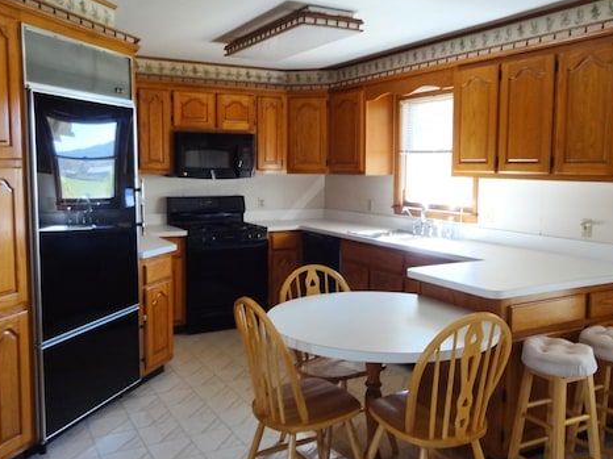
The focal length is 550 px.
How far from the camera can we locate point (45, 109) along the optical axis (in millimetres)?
2605

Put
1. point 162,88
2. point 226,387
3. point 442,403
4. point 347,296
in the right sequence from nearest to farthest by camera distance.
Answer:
point 442,403
point 347,296
point 226,387
point 162,88

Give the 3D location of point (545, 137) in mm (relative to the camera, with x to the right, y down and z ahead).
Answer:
(1372, -529, 3100)

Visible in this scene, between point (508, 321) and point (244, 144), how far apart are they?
3.20m

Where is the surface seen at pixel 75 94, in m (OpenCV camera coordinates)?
(-1.17, -0.69, 2.77)

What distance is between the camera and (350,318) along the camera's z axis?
2.39m

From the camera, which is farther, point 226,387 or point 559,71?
point 226,387

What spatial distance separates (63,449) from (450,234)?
287 cm

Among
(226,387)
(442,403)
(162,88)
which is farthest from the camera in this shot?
(162,88)

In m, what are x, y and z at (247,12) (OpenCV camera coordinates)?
(-0.35, -1.29, 3.23)

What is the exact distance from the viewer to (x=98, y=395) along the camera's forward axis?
310 cm

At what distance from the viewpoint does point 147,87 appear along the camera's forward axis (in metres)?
4.65

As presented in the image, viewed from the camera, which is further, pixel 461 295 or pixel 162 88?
pixel 162 88

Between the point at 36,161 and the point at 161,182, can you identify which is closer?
the point at 36,161

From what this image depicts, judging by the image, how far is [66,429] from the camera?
290cm

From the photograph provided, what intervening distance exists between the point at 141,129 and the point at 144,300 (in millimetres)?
1809

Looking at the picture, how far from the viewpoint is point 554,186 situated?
3364 mm

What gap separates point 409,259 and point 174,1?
2201mm

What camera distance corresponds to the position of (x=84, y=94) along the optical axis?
284 centimetres

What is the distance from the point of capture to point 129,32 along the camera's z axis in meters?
3.76

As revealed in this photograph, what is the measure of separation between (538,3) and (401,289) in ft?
6.56

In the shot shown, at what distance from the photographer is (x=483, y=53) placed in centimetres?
353

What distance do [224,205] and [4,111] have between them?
2.98m
